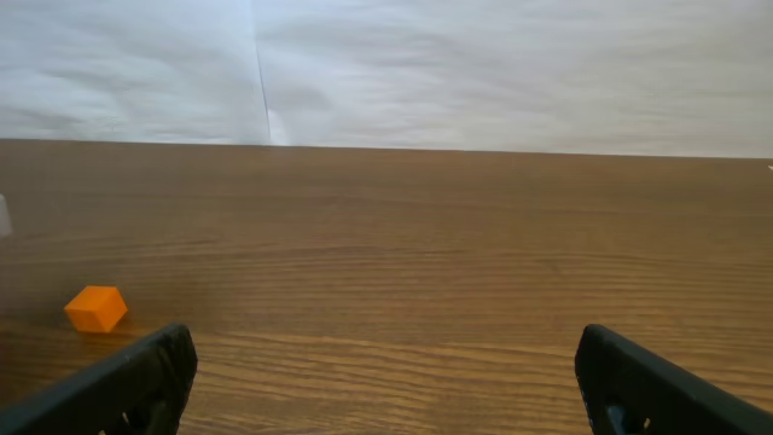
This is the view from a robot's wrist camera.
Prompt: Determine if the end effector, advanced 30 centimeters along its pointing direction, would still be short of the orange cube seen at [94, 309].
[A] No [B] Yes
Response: [A]

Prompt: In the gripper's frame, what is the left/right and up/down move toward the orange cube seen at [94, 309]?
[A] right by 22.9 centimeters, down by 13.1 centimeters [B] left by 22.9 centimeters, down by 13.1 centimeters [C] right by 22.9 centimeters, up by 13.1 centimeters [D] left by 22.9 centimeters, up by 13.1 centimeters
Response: [B]

